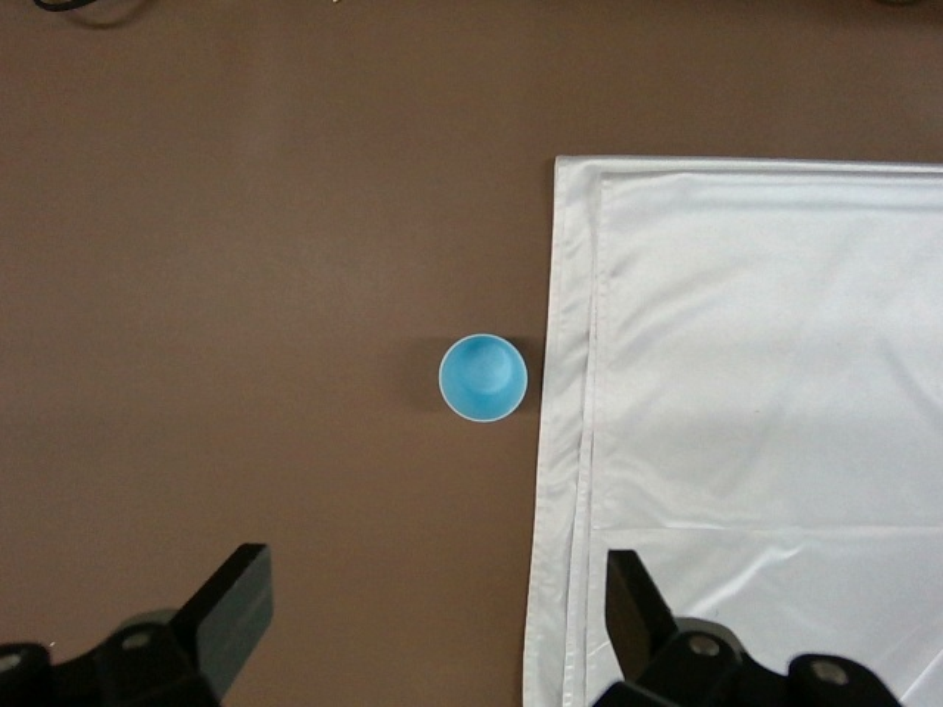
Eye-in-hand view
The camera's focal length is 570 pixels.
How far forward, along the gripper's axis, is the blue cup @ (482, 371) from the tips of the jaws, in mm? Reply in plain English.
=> The forward distance from the fingertips along the gripper's axis to the blue cup @ (482, 371) is 394 millimetres.
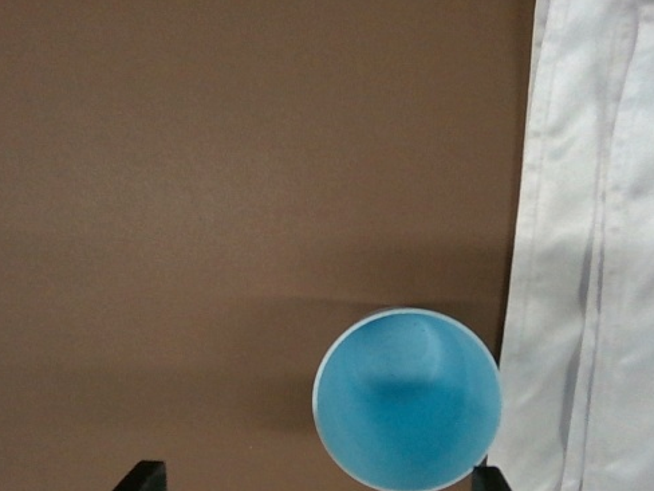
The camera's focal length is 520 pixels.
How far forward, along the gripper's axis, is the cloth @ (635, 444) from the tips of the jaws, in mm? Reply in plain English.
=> The forward distance from the fingertips along the gripper's axis to the cloth @ (635, 444) is 122 millimetres.
